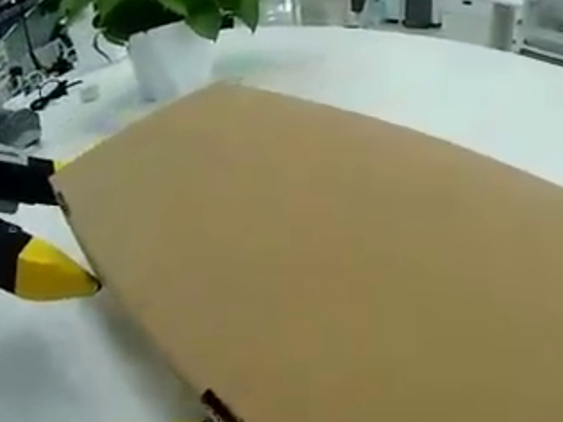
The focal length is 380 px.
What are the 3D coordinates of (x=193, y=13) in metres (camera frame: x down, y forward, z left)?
(-0.283, 0.481, 0.139)

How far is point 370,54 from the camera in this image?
0.659 m

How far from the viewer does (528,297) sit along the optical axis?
0.282ft

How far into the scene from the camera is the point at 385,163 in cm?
14.6

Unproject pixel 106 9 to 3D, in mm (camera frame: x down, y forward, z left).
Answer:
(-262, 401, 240)

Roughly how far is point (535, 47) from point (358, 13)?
306.5 centimetres

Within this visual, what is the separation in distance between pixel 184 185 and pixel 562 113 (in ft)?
1.658

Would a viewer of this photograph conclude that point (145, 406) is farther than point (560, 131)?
No

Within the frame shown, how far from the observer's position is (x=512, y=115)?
1.316 ft

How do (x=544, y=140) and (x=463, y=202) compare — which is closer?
(x=463, y=202)

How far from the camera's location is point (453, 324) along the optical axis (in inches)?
3.39

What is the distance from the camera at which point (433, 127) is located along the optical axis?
38.3 cm

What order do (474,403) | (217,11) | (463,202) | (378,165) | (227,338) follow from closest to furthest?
(474,403), (227,338), (463,202), (378,165), (217,11)

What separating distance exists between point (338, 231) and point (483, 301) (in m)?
0.050

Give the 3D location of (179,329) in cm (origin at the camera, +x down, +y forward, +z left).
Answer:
(3.2, 10.1, 3.0)

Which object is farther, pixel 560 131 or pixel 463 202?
pixel 560 131

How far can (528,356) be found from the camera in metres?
0.073

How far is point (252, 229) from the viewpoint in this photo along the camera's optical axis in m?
0.128

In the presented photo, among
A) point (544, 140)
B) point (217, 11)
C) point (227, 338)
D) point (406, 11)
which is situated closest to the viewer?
point (227, 338)

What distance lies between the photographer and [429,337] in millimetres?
85

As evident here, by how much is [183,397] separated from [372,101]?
406 millimetres

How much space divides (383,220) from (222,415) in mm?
78

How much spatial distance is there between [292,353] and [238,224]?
0.055 m
